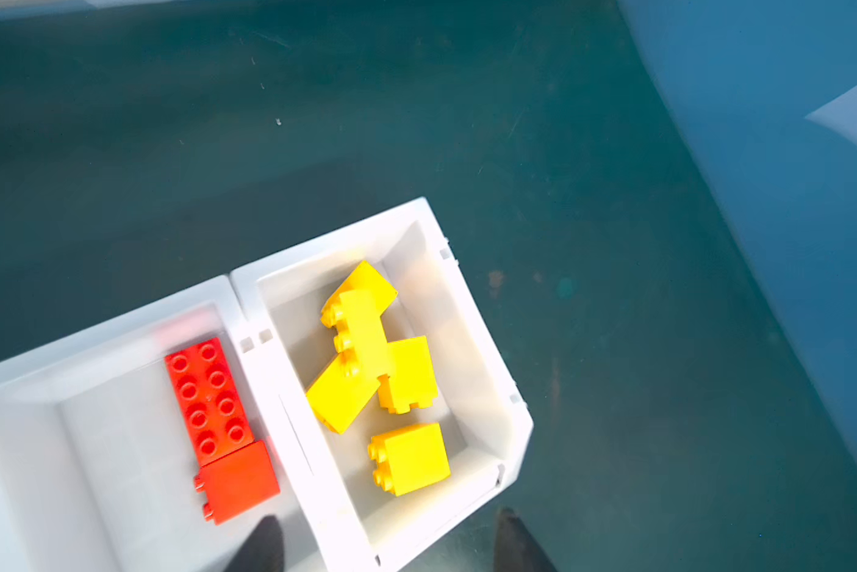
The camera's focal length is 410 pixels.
The gripper backs away from the yellow brick located at [340, 394] by moving to the right.
To get to the spot where the yellow brick located at [340, 394] is, the yellow lego located at [409, 455] should go, by the camera's axes, 4.2 cm to the left, 3.6 cm up and 0.6 cm back.
